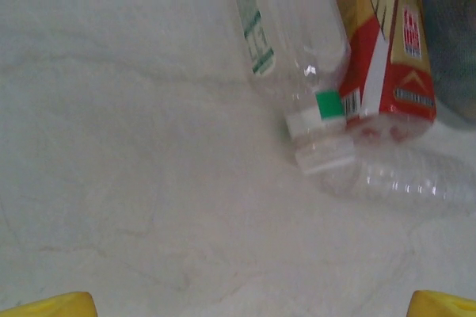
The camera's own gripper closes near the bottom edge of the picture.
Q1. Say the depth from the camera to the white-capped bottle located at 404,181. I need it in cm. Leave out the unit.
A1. 22.6

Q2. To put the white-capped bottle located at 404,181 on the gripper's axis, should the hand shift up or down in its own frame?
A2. down

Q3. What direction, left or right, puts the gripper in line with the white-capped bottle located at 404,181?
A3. right

